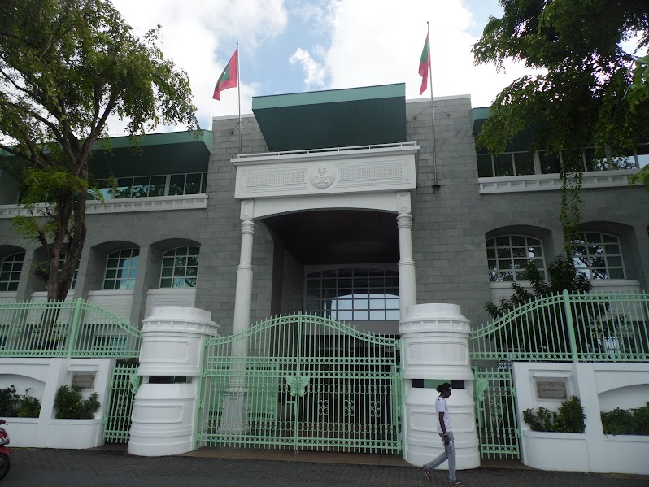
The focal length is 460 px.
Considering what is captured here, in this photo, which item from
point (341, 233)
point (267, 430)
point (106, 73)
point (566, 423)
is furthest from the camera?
point (341, 233)

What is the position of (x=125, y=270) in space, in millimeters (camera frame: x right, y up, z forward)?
(-7686, -1036, 17593)

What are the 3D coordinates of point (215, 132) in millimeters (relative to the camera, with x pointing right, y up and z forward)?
(-4062, 4140, 17035)

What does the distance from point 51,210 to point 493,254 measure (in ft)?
53.1

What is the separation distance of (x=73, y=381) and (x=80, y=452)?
1634 mm

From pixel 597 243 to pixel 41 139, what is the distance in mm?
17893

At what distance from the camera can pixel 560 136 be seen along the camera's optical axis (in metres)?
11.0

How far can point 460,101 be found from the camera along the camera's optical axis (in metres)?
15.8

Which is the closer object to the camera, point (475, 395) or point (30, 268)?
point (475, 395)

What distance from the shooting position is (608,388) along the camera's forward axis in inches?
312

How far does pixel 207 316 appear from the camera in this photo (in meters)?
10.00

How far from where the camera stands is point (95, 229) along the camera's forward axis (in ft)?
55.7

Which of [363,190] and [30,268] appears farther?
[30,268]

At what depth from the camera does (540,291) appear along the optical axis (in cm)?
1196

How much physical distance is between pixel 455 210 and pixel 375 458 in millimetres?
8736

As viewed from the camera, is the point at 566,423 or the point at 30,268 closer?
the point at 566,423

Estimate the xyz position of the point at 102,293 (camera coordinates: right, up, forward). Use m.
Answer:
(-8.25, -1.87, 16.94)

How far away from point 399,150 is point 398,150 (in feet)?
0.14

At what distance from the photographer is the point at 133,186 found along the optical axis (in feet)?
60.3

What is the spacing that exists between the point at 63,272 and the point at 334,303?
9770mm

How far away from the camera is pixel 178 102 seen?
1405cm

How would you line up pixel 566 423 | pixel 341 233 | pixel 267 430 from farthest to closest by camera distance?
pixel 341 233 → pixel 267 430 → pixel 566 423

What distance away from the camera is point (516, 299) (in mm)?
11968
